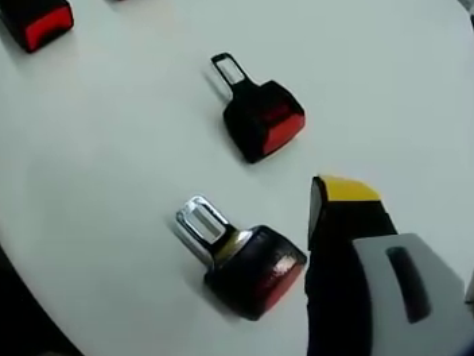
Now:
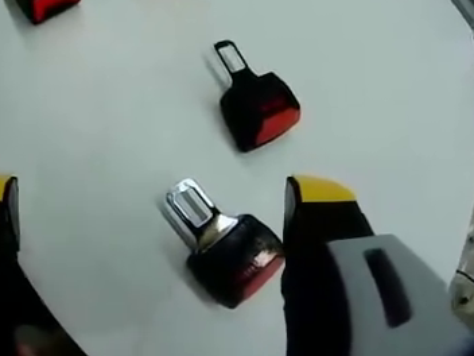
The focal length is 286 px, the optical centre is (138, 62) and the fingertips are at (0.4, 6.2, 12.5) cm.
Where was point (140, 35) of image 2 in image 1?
[136, 56]
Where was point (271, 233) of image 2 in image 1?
[288, 243]
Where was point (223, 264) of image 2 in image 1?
[241, 278]
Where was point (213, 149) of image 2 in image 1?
[219, 162]
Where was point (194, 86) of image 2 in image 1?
[195, 102]
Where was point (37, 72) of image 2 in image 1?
[34, 100]
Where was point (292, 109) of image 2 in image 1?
[297, 116]
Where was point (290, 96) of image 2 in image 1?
[293, 103]
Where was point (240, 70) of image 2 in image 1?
[240, 82]
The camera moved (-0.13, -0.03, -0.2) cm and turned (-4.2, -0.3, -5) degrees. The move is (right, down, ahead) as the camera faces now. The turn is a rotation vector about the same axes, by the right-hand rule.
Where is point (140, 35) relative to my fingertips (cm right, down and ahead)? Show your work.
In image 1: (136, 56)
Lens distortion: small
With the camera's turn undone = (136, 56) rotated by (4.2, 0.3, 5) degrees = (139, 35)
Parallax in x = 139 − 140 = -1 px, too small to triangulate
Depth by eye ≈ 24.3 cm
Right of the camera = (x − centre x) × depth ÷ focal length = (140 − 138) × 24.3 ÷ 286 = 0.2 cm
Down from the camera = (y − centre y) × depth ÷ focal length = (35 − 62) × 24.3 ÷ 286 = -2.3 cm
Offset = (right, down, depth) − fingertips = (0.2, -2.3, 24.3) − (0.4, 6.2, 12.5) = (-0.2, -8.5, 11.8) cm
Between the fingers? no
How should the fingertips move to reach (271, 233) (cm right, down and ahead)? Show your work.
In image 1: (288, 243)
Lens distortion: too large to triangulate
Depth by eye ≈ 13.4 cm
Right of the camera ≈ 7.9 cm
Down from the camera ≈ 10.2 cm
Offset = (right, down, depth) − fingertips = (7.9, 10.2, 13.4) − (0.4, 6.2, 12.5) = (7.5, 4.0, 0.9) cm
Between the fingers? no
